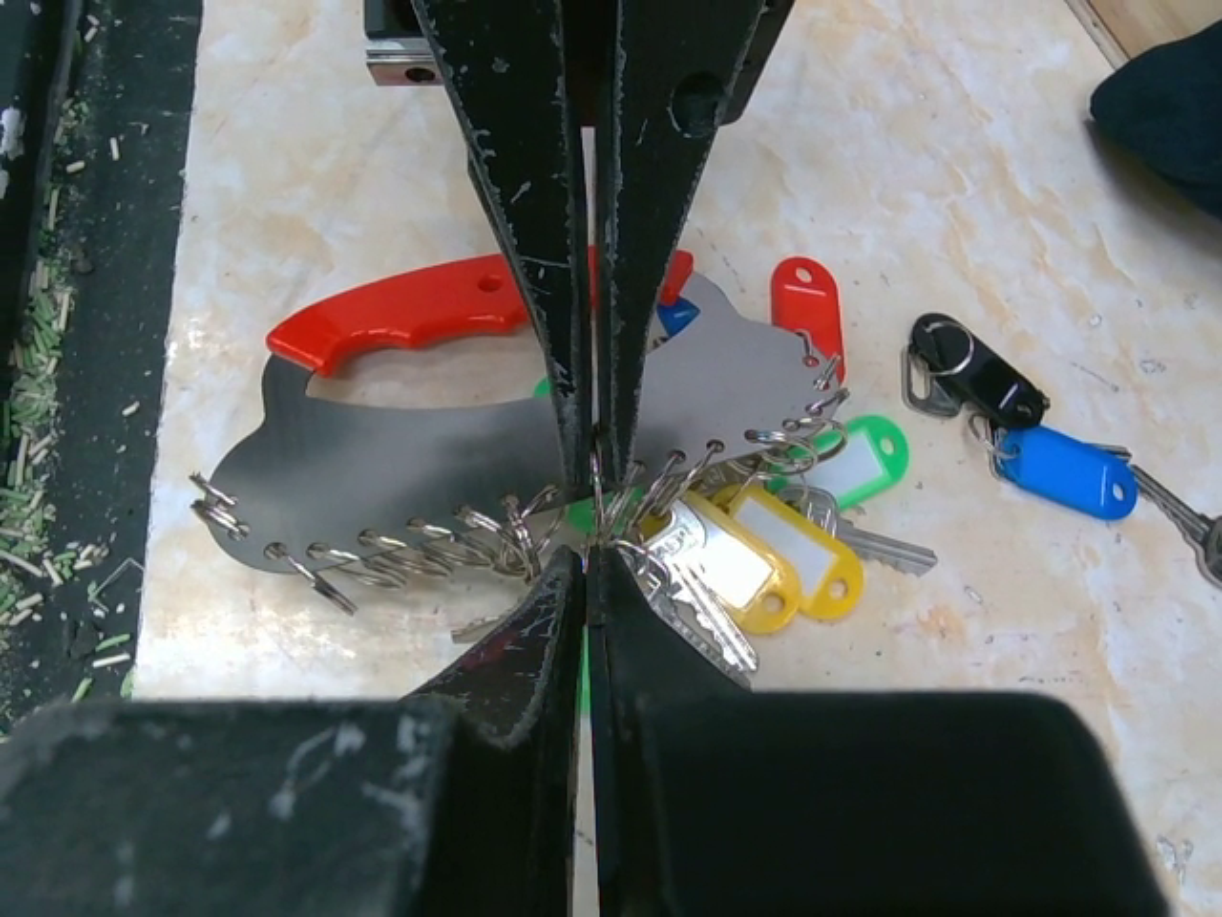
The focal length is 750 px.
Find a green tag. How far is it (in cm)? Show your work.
Location: (865, 459)
Edges: (844, 436), (875, 495)
Span in pixels = √((875 - 844)² + (495 - 436)²) = 67 px
Physical span ≈ 1.9 cm
Distance = focal length × physical span / span in pixels = 750 × 1.9 / 67 = 21.3 cm
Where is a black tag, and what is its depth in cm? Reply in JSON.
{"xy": [970, 373], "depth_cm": 23.1}
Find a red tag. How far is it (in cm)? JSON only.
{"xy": [804, 306], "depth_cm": 22.7}
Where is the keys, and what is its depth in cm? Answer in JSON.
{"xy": [764, 556], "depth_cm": 20.1}
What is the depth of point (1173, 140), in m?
0.25
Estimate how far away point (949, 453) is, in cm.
23.0
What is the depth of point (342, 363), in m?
0.20
